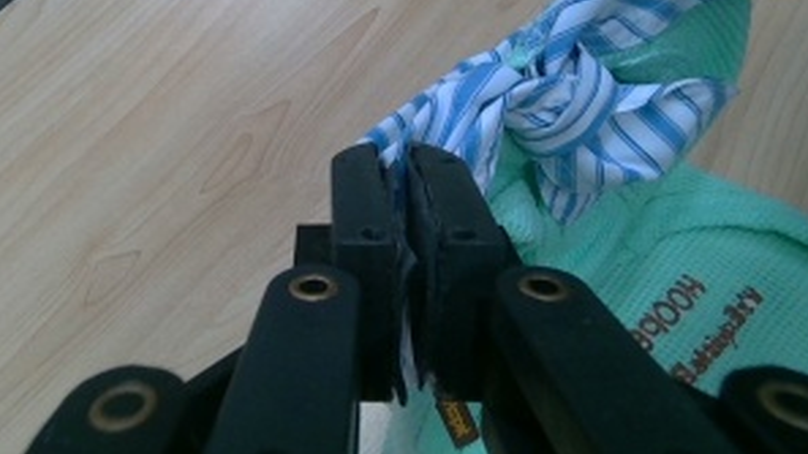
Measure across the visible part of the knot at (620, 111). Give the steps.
Actual span ≈ 4.3 cm
Edges: (541, 14), (667, 168)
Span in the image = sqrt((667 - 541)^2 + (168 - 14)^2) = 199 px
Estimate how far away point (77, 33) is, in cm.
33.0
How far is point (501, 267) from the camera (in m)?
0.07
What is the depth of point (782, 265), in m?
0.22
